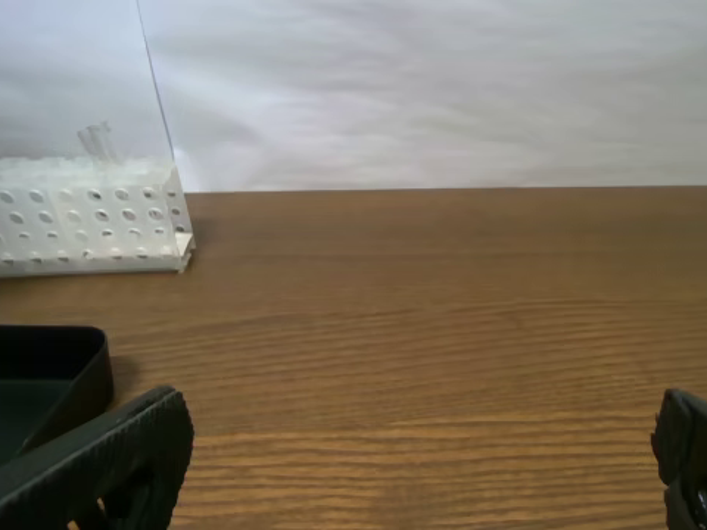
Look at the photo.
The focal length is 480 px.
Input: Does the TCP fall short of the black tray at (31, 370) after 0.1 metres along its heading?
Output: Yes.
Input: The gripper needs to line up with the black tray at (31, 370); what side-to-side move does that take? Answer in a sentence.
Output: Measured sideways from the fingers, the position of the black tray at (31, 370) is 26.7 centimetres to the left.
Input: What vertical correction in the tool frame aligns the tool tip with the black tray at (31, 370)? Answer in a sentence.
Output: The gripper's vertical error to the black tray at (31, 370), expressed in its own frame, is 13.9 centimetres down.
